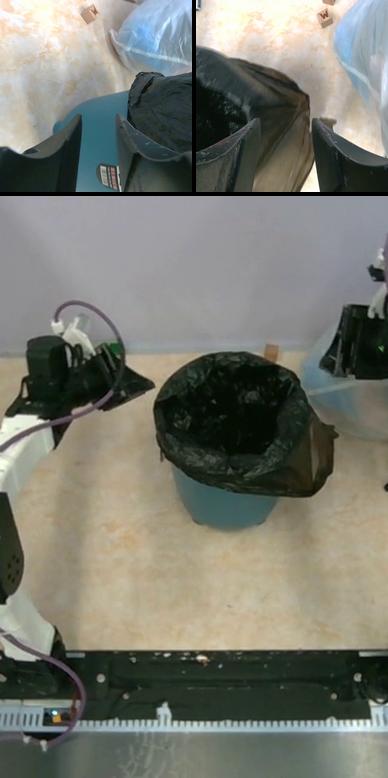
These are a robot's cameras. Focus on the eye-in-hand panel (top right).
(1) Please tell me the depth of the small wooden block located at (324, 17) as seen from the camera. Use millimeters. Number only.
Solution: 432
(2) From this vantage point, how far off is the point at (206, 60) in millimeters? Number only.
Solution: 209
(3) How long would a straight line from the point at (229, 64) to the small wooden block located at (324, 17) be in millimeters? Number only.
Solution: 313
